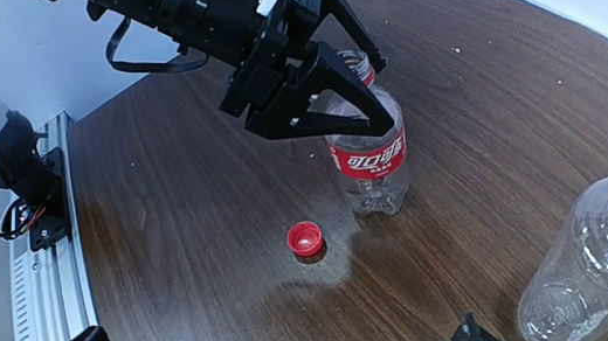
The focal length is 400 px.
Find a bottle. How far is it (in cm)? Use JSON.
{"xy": [586, 289], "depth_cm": 14.5}
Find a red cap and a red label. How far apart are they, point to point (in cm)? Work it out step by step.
Red cap: pixel (305, 236), depth ≈ 34.5 cm
Red label: pixel (375, 164), depth ≈ 28.6 cm
Gap in the image plane ≈ 8.2 cm
Depth gap = 34.5 − 28.6 = 5.9 cm
Total distance = √(gap in the image plane² + depth gap²) = √(8.2² + 5.9²) = 10.1 cm
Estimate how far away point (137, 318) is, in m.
0.347
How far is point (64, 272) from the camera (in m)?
0.411
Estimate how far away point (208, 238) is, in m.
0.388
